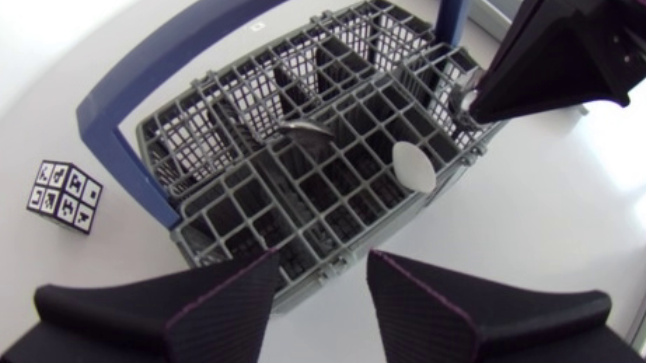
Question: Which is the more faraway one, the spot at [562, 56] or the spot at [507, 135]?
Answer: I think the spot at [507, 135].

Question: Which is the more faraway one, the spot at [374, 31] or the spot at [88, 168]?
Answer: I think the spot at [88, 168].

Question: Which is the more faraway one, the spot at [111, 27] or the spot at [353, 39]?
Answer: I think the spot at [111, 27].

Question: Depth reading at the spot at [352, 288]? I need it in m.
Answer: It's about 0.256 meters away.

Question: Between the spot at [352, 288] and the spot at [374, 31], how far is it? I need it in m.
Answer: approx 0.205 meters

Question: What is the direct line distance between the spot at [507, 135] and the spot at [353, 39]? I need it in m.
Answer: 0.213 meters or so.

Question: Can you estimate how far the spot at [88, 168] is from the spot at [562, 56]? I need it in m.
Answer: 0.441 meters

